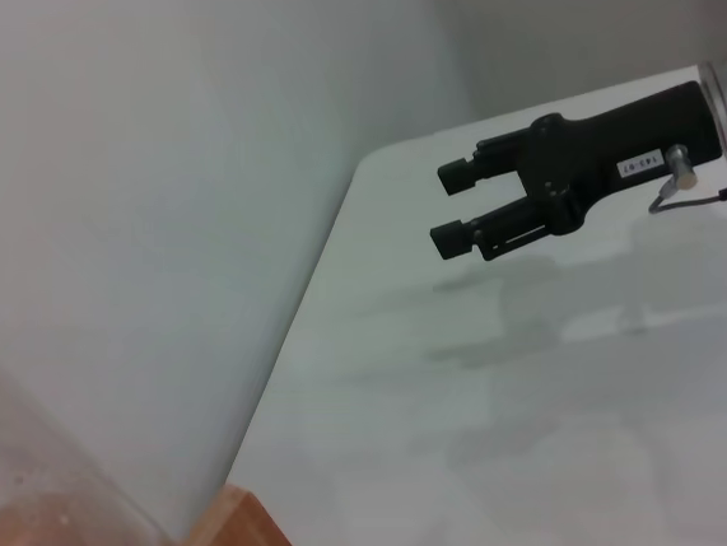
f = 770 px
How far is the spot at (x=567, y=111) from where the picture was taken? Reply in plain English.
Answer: The range from the camera to the spot at (x=567, y=111) is 66.7 centimetres.
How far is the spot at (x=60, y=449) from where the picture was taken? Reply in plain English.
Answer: The range from the camera to the spot at (x=60, y=449) is 38.7 centimetres.
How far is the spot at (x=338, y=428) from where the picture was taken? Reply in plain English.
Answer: The range from the camera to the spot at (x=338, y=428) is 48.9 centimetres.
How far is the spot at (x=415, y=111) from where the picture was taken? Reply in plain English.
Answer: The range from the camera to the spot at (x=415, y=111) is 88.3 centimetres.
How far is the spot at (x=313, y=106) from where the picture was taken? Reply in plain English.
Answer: The range from the camera to the spot at (x=313, y=106) is 67.0 centimetres.
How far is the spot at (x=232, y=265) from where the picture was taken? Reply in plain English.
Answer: The range from the camera to the spot at (x=232, y=265) is 53.6 centimetres.
